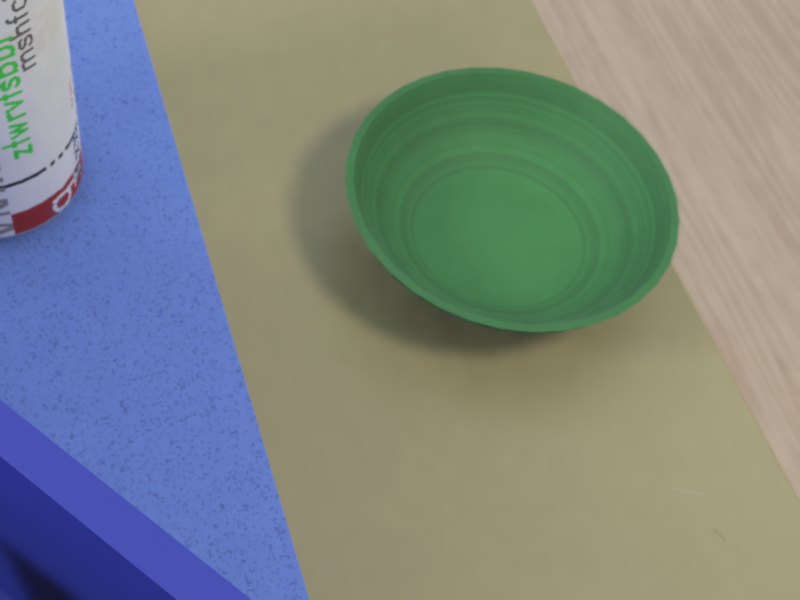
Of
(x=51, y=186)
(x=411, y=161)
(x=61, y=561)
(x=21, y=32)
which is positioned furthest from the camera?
(x=411, y=161)

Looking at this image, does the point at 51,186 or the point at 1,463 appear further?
the point at 51,186

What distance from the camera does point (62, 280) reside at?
1.358 ft

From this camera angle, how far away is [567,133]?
0.46 meters

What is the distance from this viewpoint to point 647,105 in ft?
4.57

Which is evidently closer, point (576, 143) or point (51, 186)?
point (51, 186)

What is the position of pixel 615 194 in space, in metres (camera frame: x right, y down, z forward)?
(0.084, -0.041, 0.454)

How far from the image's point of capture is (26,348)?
39.7 cm

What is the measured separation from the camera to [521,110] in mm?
465

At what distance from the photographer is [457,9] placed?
1.718ft

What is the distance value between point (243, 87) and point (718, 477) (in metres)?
0.24

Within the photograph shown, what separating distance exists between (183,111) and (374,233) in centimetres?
10.5

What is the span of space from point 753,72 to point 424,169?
110.8 centimetres

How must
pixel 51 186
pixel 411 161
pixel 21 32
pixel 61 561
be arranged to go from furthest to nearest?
pixel 411 161, pixel 51 186, pixel 21 32, pixel 61 561

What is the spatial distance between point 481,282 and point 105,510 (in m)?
0.22

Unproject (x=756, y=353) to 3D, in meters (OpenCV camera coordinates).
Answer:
(0.368, 0.055, 1.208)

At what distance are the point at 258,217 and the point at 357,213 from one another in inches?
2.00

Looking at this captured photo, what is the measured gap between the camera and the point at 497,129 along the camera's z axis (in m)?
0.47

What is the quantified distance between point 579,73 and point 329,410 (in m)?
1.08

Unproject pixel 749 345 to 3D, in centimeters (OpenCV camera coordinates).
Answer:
(36.2, 4.7, 121.2)

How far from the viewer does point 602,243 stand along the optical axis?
448 mm

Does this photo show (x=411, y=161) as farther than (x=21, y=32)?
Yes

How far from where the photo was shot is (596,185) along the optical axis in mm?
459
